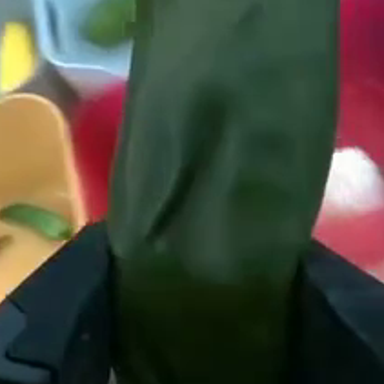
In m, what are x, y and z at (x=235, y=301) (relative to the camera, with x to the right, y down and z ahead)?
(0.006, 0.016, 0.089)

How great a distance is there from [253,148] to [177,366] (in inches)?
1.39

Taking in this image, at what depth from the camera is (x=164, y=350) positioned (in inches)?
3.62

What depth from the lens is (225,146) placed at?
8.6cm

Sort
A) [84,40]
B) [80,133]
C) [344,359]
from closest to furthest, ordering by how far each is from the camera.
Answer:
[344,359] < [80,133] < [84,40]

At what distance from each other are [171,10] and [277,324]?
4.9cm

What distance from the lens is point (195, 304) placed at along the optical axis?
89 mm

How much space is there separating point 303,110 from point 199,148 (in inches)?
0.65

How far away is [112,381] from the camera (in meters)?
0.101

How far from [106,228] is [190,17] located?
1.40 inches

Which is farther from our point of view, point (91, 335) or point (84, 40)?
point (84, 40)

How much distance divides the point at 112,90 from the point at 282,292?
0.812ft

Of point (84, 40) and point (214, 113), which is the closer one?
point (214, 113)

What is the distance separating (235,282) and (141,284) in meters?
0.014

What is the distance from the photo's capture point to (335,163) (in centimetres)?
29.2

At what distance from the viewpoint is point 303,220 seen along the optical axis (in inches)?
3.63

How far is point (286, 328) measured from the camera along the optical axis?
0.301 ft

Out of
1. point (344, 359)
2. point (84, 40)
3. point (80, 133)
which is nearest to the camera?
point (344, 359)

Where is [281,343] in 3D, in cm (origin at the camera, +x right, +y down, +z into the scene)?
(1.3, 2.2, 9.2)

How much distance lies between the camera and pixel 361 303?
0.077 metres

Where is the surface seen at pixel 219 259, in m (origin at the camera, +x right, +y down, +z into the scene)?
(0.004, 0.010, 0.088)

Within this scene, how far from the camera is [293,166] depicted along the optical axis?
90mm
